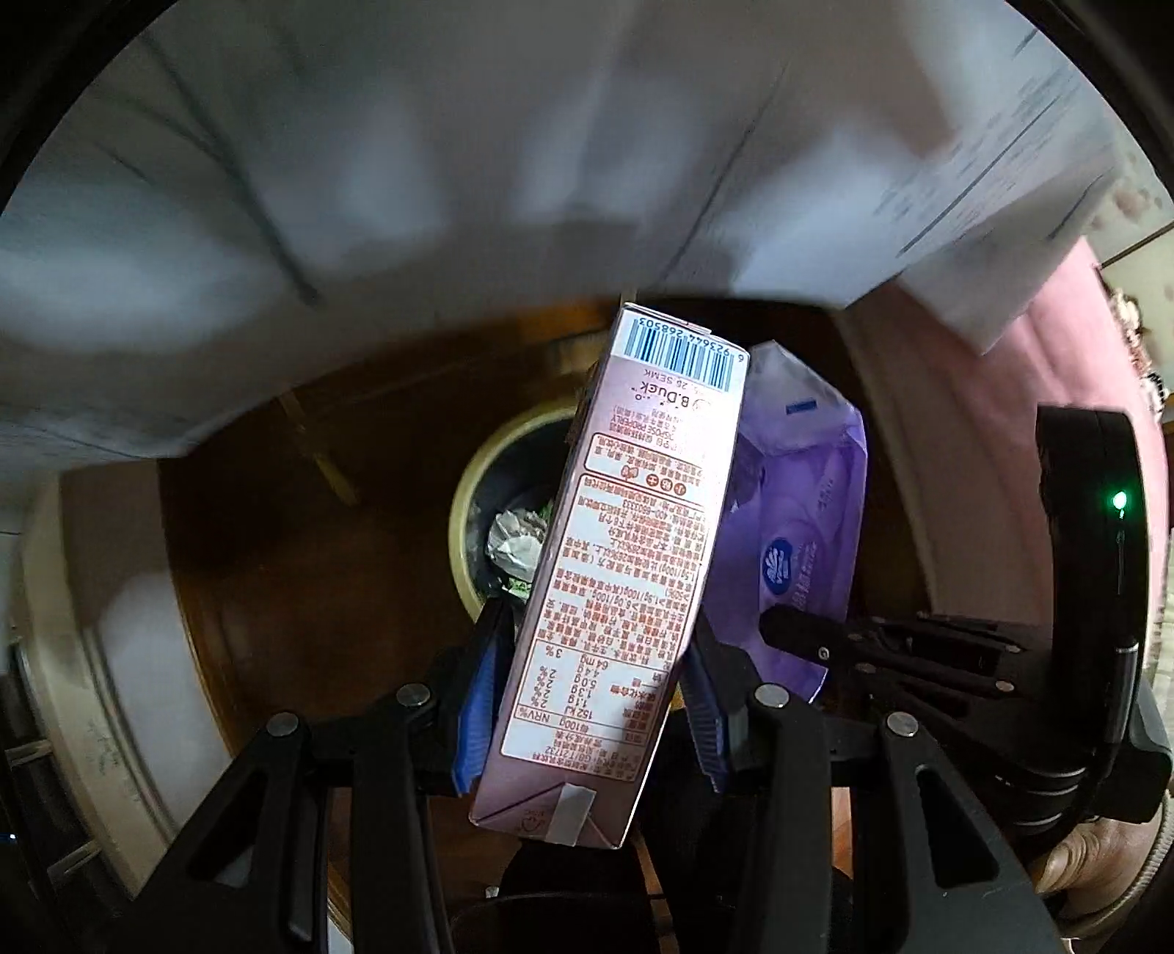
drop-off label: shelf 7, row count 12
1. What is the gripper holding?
It is holding a pink drink carton with printed text and a barcode.
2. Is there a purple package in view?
Yes, there is a purple package on the right of the middle.
3. Is the width of the pink strawberry milk carton @ 624,558 above 8.4 cm?
no
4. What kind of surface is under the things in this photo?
A dark brown wooden floor
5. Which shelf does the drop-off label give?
Shelf 7
